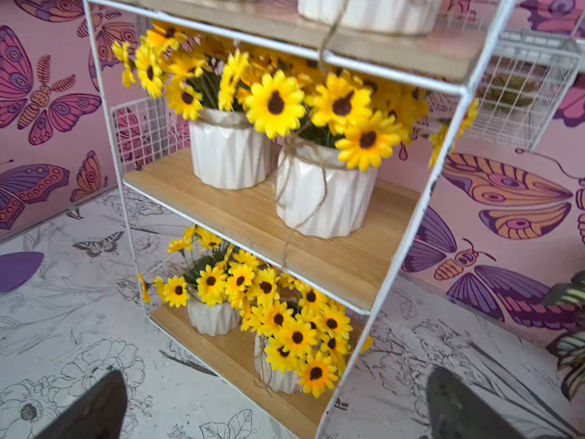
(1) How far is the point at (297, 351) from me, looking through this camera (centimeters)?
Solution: approximately 30.7 centimeters
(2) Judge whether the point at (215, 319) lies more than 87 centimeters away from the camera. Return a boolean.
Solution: false
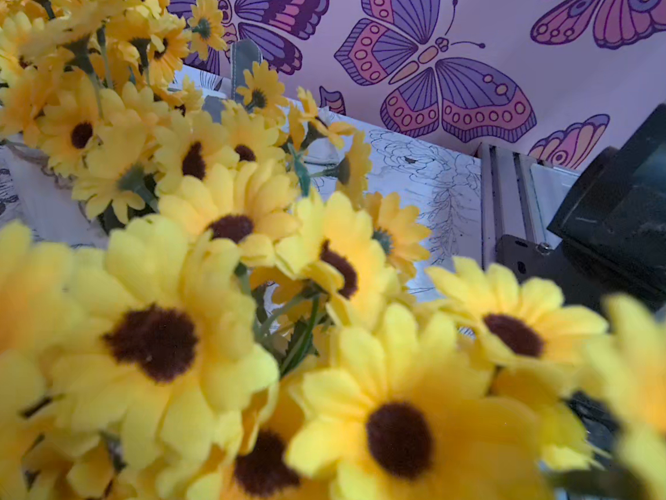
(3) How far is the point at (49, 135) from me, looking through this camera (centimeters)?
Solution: approximately 14.6 centimeters
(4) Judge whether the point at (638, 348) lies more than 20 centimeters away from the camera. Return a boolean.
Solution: false
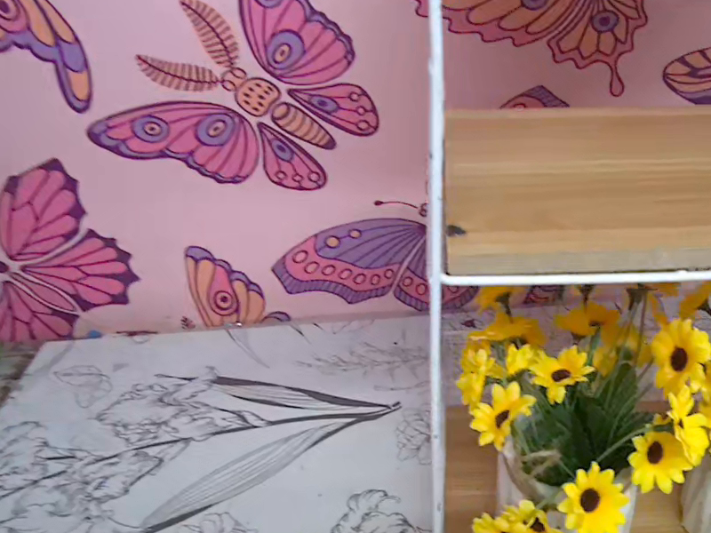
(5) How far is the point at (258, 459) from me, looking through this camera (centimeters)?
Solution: approximately 49.8 centimeters
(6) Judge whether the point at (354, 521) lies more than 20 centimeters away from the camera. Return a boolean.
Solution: true
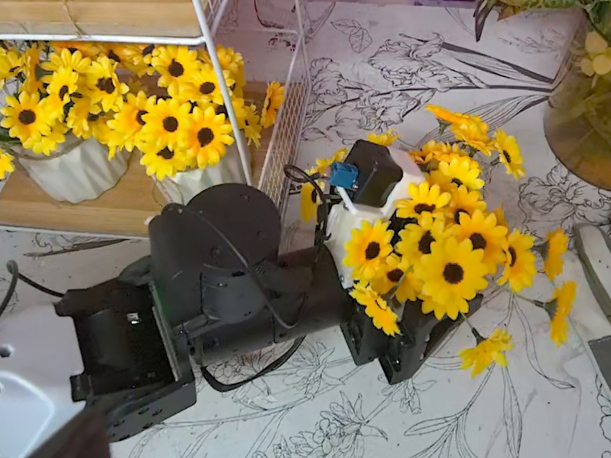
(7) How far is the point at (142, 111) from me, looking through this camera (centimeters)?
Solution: approximately 41.0 centimeters
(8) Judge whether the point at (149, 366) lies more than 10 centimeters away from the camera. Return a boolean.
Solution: true
